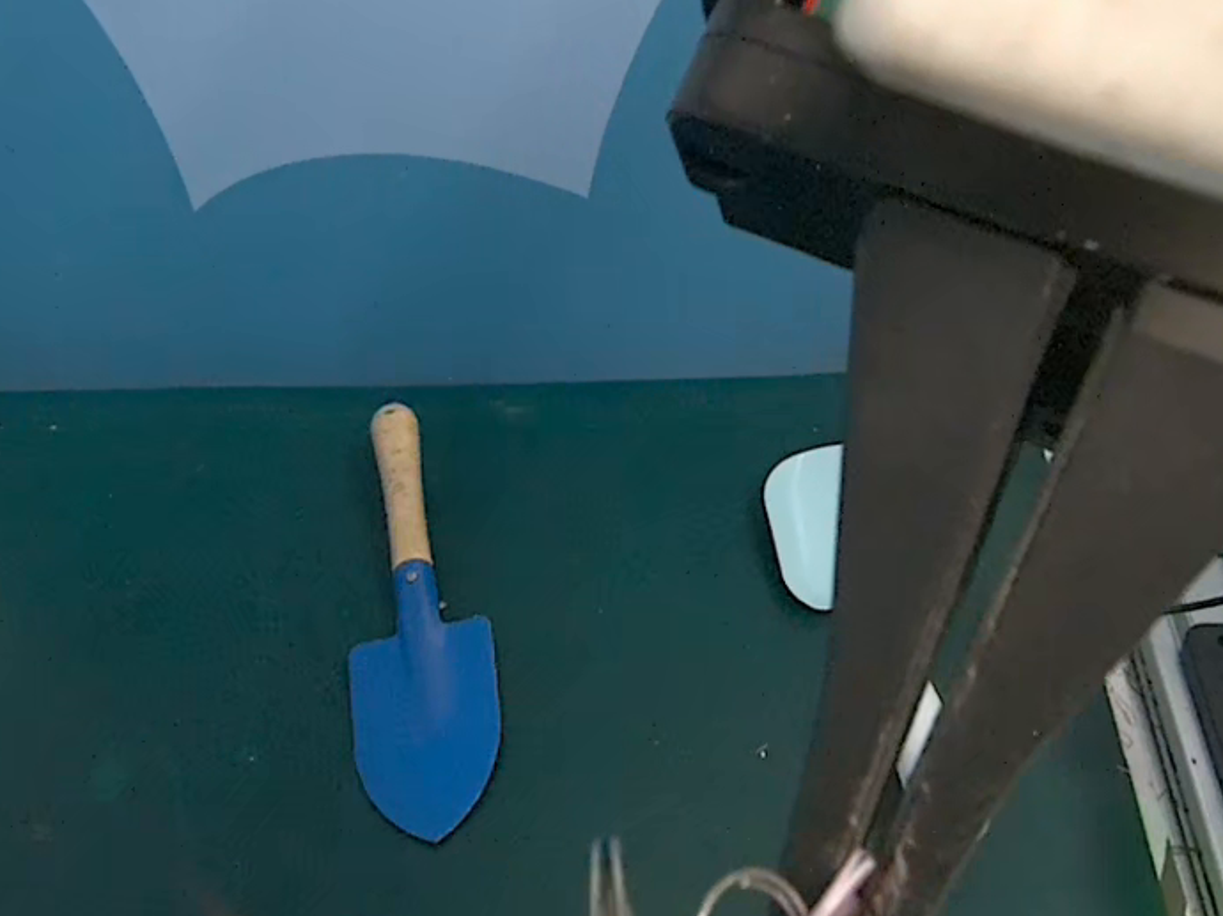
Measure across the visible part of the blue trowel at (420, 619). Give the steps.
Physical span ≈ 19.6 cm
Opposite edges: (409, 409), (432, 842)
Span in pixels = √((432 − 409)² + (842 − 409)²) = 434 px
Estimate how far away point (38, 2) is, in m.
0.563
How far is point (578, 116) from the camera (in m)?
0.588
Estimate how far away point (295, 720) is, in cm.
48.7
